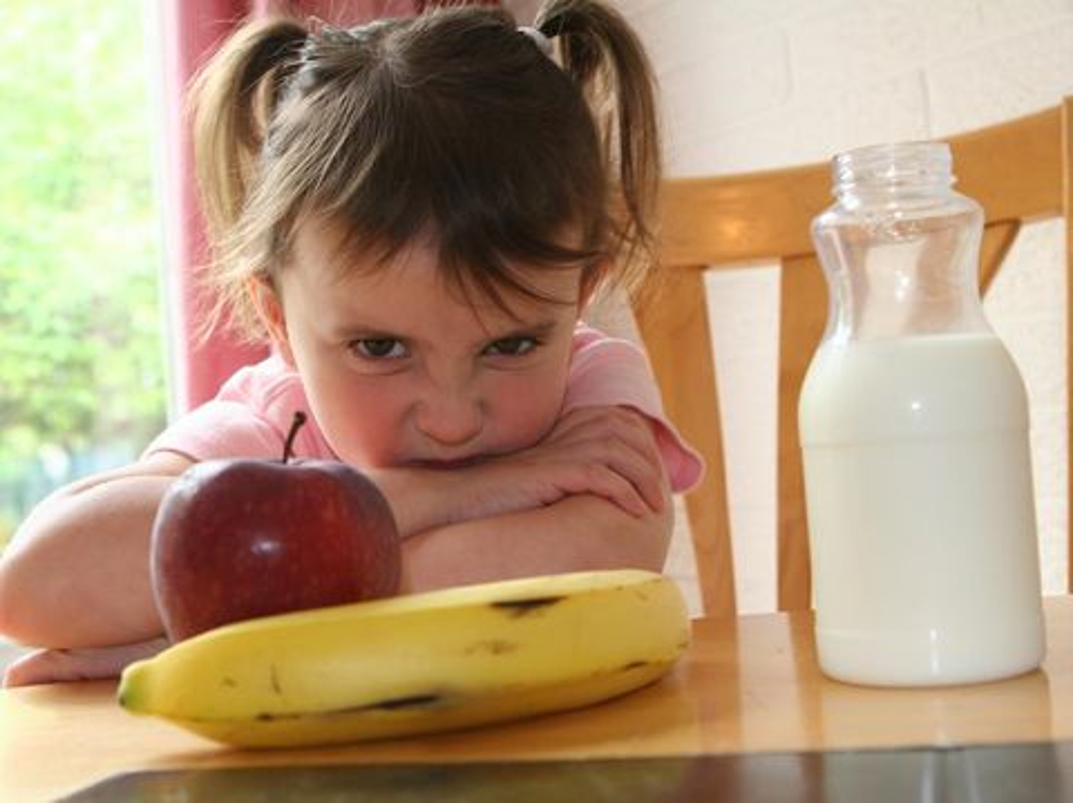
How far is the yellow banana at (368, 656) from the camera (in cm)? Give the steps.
Edge pixels: (121, 707), (687, 624)
Real span ≈ 19.5 cm
Span in the image = √((687 − 121)² + (707 − 624)²) = 572 px
Focal length ≈ 1520 px
Distance = focal length × real span / span in the image = 1520 × 19.5 / 572 = 51.8 cm
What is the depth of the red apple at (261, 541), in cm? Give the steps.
Edge pixels: (151, 567), (393, 514)
Real span ≈ 9.5 cm
Span in the image = √((393 − 151)² + (567 − 514)²) = 248 px
Distance = focal length × real span / span in the image = 1520 × 9.5 / 248 = 58.2 cm
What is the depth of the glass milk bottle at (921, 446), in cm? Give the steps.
Edge pixels: (893, 145), (935, 686)
Real span ≈ 20.4 cm
Span in the image = √((935 − 893)² + (686 − 145)²) = 543 px
Distance = focal length × real span / span in the image = 1520 × 20.4 / 543 = 57.1 cm
